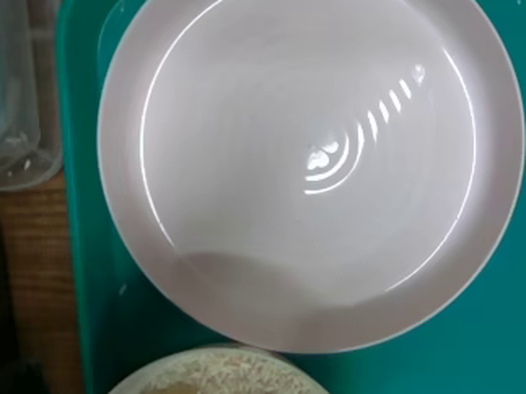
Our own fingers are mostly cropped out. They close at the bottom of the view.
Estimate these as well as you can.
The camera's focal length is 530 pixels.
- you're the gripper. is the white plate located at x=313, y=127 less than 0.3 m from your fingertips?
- Yes.
